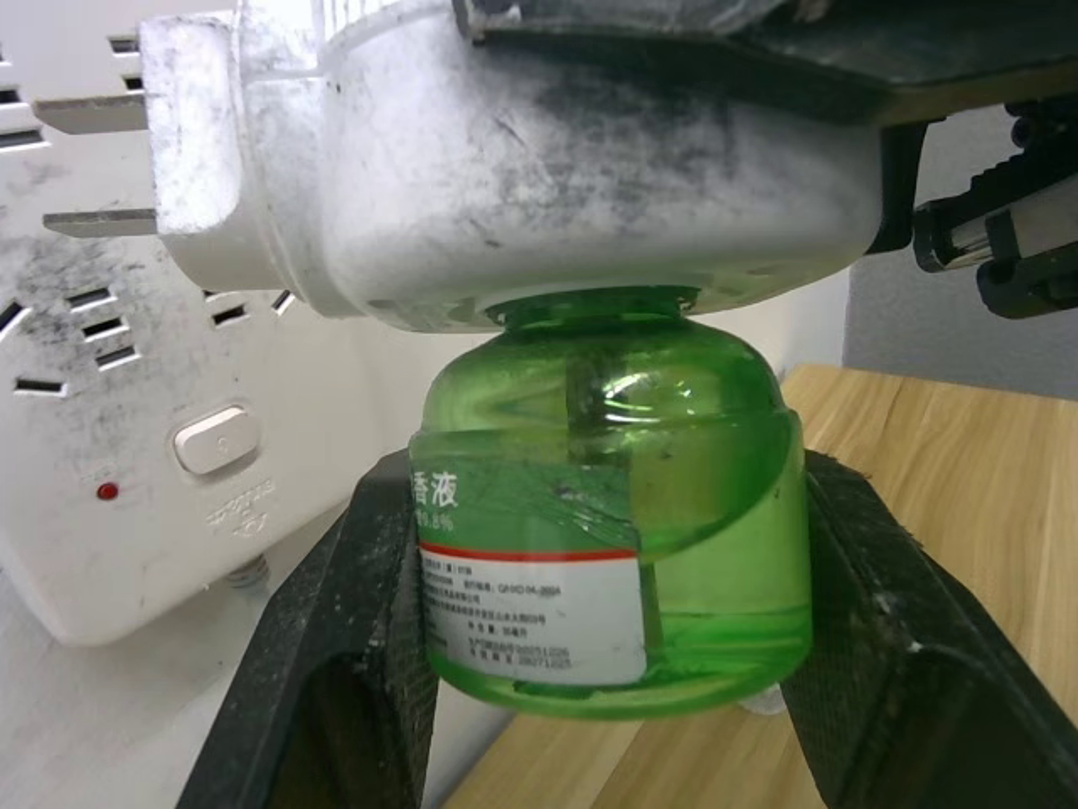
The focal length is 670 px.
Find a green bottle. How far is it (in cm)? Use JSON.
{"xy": [608, 455], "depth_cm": 6.0}
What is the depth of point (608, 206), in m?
0.051
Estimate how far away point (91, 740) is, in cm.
17.2
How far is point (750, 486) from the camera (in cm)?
6.2
